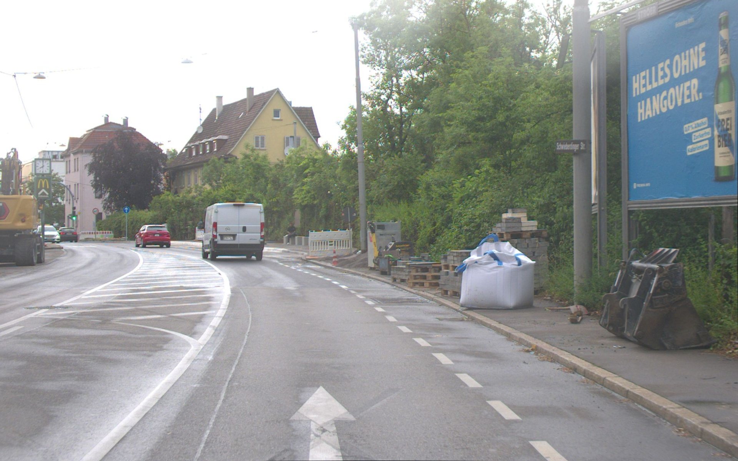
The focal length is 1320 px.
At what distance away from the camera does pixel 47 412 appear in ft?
33.5

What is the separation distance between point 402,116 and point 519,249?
43.2m

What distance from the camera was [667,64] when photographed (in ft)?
59.8

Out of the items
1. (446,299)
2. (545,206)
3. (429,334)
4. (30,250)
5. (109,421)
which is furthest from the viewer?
(30,250)

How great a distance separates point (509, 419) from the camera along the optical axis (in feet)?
32.9

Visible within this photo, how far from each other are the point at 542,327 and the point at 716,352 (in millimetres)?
3973

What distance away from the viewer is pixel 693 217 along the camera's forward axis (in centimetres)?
1847

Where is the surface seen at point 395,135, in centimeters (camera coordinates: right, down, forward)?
(143, -440, 6456)

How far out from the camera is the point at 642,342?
14.4 metres

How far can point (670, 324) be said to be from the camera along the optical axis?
45.7 ft

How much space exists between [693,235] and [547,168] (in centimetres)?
979

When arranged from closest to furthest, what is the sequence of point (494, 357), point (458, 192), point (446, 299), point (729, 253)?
point (494, 357) → point (729, 253) → point (446, 299) → point (458, 192)

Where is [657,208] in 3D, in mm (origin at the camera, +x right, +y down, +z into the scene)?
(4088, -246, 18497)

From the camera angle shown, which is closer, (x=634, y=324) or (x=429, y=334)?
(x=634, y=324)

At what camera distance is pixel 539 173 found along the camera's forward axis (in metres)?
27.6

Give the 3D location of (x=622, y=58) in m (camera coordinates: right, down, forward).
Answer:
(4.19, -2.71, 21.51)

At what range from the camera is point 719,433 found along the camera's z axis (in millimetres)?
8919

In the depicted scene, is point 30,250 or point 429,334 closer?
point 429,334

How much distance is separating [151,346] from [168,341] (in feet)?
2.50

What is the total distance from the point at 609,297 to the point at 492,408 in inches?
339

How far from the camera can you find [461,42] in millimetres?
49669

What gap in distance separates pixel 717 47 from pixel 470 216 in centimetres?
1589

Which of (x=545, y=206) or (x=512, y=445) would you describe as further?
(x=545, y=206)
